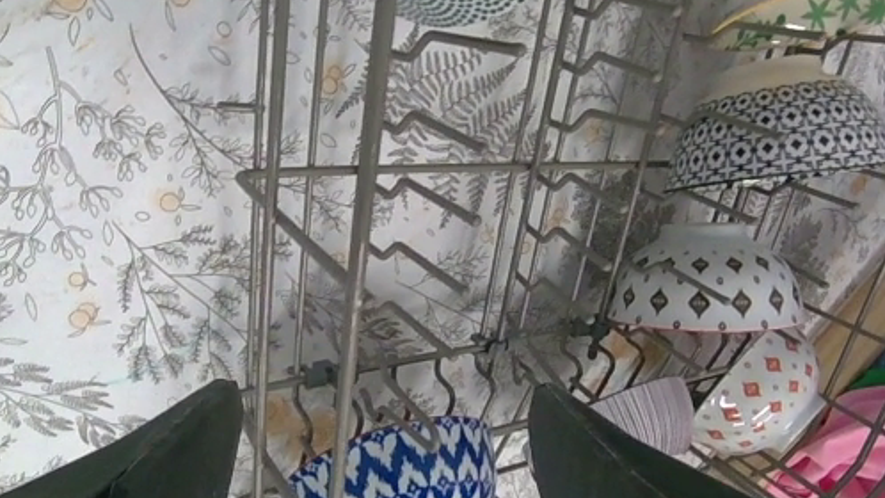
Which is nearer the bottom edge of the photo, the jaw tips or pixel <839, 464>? pixel <839, 464>
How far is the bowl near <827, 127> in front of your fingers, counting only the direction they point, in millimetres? 192 mm
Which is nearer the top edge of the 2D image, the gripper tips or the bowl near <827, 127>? the bowl near <827, 127>
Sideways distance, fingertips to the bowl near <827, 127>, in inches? right 8.3 in
